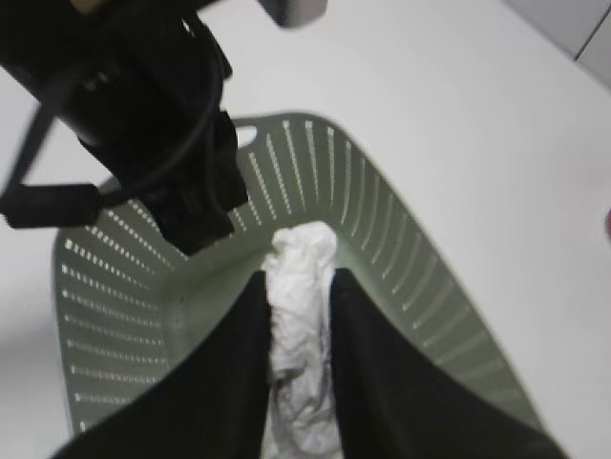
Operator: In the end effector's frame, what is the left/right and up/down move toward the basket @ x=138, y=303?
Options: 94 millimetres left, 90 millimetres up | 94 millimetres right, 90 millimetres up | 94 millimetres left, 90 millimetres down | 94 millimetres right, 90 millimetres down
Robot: 94 millimetres left, 90 millimetres down
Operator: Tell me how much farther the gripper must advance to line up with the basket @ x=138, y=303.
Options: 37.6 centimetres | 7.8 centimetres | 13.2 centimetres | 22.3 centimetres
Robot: 13.2 centimetres
